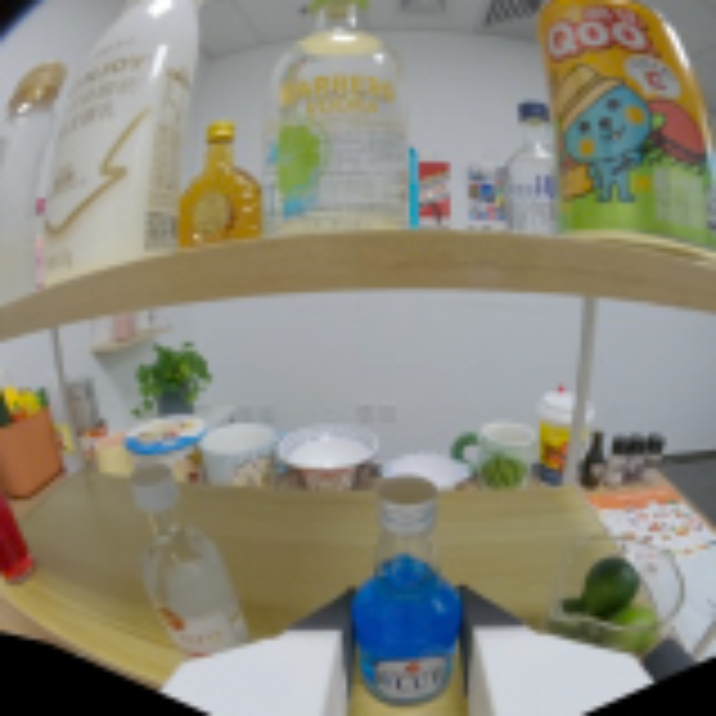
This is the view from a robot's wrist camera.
> Report the point-to-point distance between point (610, 425) and point (164, 245). Use inches. Just the number.
94.3
> Quick check: how far is point (614, 258) from point (425, 484) in inches? Just the number.
3.4
> For my depth test, please say which of point (614, 258) and point (646, 565) is the farther object.
point (646, 565)
